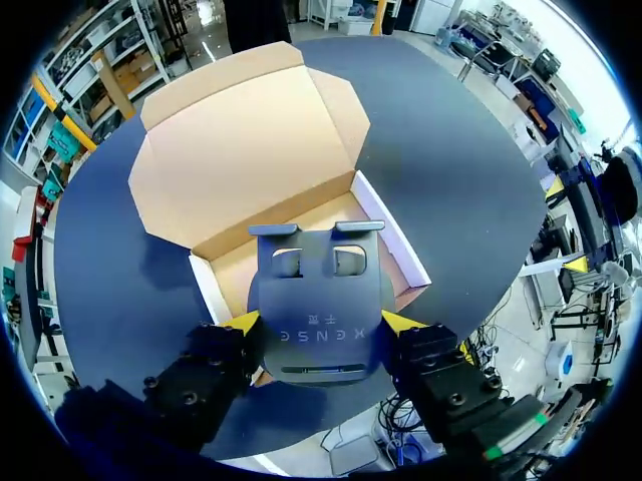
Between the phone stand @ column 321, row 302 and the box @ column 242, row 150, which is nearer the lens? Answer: The phone stand.
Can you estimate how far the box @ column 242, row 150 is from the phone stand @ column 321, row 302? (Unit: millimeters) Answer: 155 mm.
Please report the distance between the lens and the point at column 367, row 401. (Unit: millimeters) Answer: 182 mm.
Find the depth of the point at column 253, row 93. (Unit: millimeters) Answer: 168 mm.
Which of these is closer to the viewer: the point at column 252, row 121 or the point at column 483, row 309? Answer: The point at column 252, row 121.
